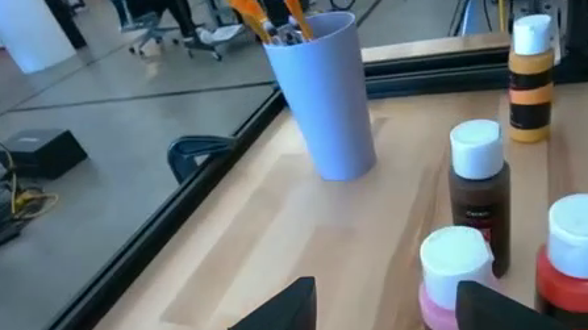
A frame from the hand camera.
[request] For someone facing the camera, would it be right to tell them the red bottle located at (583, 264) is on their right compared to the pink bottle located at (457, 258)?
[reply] No.
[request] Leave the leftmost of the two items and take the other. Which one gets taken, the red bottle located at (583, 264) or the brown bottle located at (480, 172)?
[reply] The red bottle.
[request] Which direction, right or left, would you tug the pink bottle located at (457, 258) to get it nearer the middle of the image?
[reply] Left.
